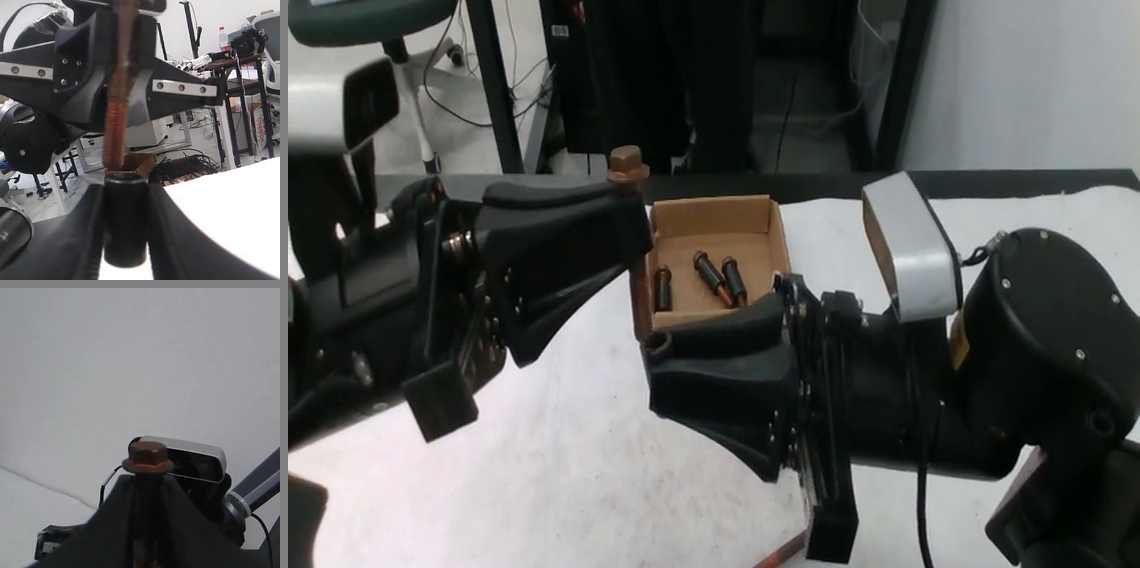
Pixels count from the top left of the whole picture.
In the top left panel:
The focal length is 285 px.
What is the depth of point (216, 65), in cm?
185.2
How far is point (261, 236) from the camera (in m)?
0.458
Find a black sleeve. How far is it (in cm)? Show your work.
Pixel: (125, 218)
Endpoints: (104, 220), (146, 220)
Span in the image = 146 − 104 = 42 px
Actual span ≈ 1.6 cm
Depth = focal length × actual span / span in the image = 285 × 1.6 / 42 = 10.9 cm
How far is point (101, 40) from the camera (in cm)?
11.4
